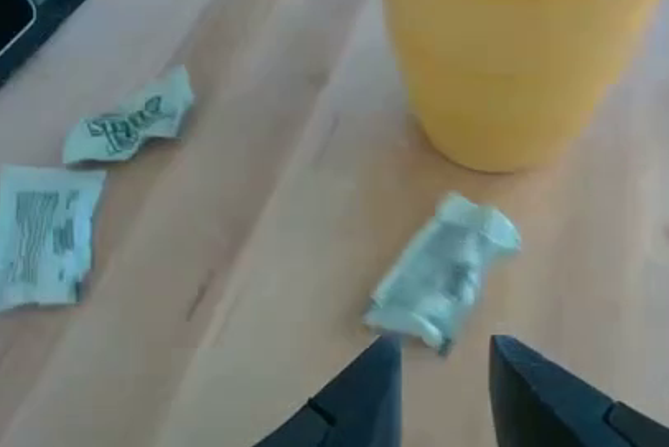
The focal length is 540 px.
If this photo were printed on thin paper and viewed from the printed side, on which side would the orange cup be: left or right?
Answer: right
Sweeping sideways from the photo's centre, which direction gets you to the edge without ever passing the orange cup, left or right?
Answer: left
